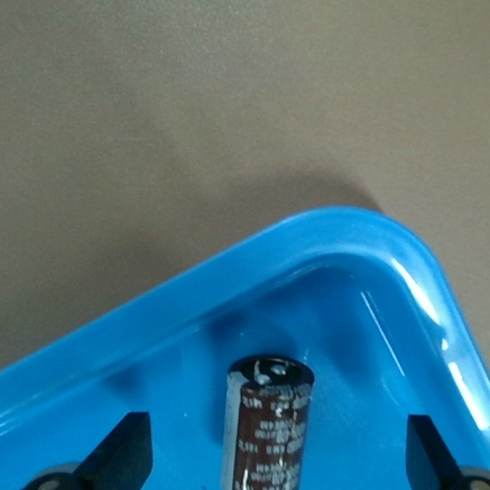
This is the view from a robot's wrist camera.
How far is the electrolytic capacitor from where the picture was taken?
14.1 centimeters
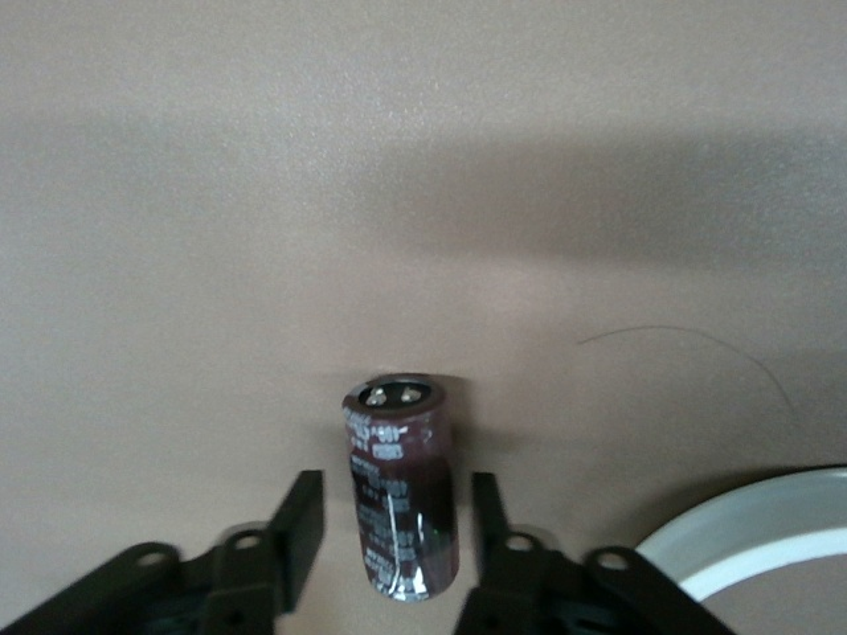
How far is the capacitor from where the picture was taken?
14.0 centimeters
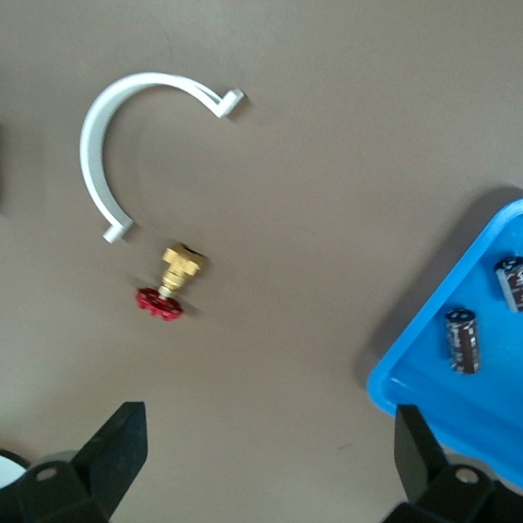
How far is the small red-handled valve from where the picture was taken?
43.4 centimeters
